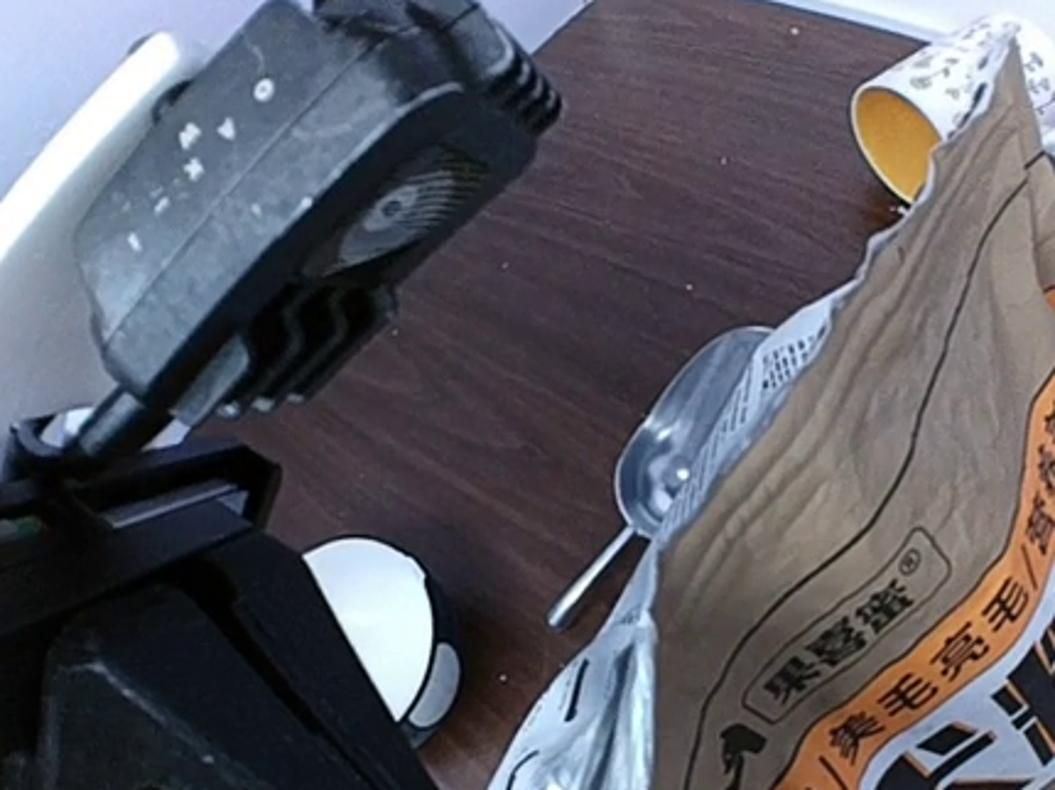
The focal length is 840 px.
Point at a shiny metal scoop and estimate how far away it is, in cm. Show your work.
Position in the image: (666, 442)
Edges: (565, 626), (729, 333)
Span in the image = √((729 − 565)² + (626 − 333)²) = 336 px
Physical span ≈ 16.7 cm
Depth = focal length × physical span / span in the image = 840 × 16.7 / 336 = 41.8 cm
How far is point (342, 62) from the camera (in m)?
0.062
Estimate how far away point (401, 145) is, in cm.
6.7
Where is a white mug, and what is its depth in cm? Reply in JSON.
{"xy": [911, 106], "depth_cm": 40.5}
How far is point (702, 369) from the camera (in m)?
0.393
